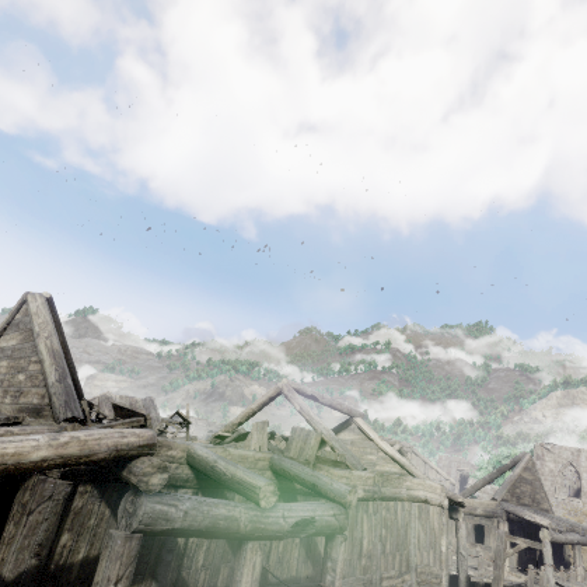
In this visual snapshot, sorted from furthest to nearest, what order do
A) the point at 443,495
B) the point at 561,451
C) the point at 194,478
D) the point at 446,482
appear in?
the point at 446,482 → the point at 561,451 → the point at 443,495 → the point at 194,478

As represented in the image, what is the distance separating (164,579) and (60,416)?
11.4ft

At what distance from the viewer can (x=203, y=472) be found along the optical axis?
828 cm

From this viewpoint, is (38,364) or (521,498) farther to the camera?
(521,498)

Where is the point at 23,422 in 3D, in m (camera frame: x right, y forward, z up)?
(-5.15, 8.75, -2.58)

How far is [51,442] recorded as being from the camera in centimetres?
539

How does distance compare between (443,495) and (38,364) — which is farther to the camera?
(443,495)

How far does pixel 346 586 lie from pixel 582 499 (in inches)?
1324

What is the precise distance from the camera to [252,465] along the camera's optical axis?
9888 mm

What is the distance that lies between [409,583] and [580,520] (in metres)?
29.9

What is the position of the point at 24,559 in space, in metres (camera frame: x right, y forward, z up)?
(-3.94, 6.47, -3.98)

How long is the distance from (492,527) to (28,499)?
21.3 metres

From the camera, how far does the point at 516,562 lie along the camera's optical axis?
67.2 ft

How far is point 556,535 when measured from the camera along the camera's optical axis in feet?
63.5

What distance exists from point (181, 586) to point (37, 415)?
4.27 metres

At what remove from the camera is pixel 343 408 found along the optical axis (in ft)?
64.9

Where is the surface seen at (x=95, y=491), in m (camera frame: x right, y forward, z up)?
(-3.32, 7.49, -3.42)

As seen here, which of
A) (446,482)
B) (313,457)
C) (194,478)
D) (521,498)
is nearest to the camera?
(194,478)

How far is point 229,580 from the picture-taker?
347 inches

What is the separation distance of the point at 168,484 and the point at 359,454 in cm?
1280

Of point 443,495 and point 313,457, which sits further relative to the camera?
point 443,495

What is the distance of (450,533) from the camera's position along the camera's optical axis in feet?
71.9

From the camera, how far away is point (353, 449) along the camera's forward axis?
1967cm
